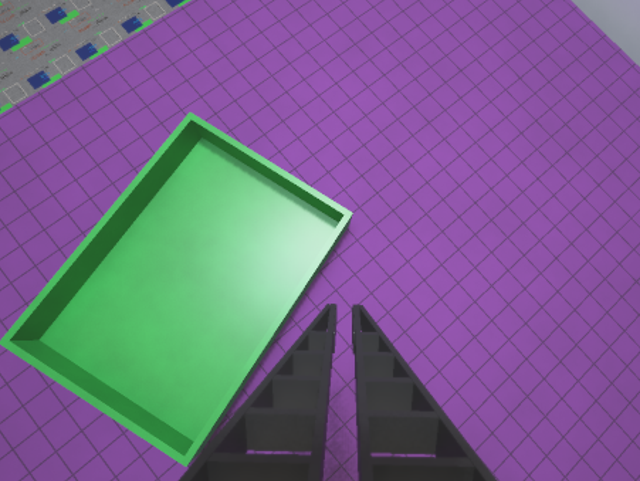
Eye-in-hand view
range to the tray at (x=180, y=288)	12 inches.
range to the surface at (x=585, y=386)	11 inches.
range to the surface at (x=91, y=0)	58 inches.
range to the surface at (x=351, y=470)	11 inches.
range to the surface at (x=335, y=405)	11 inches.
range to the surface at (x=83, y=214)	13 inches.
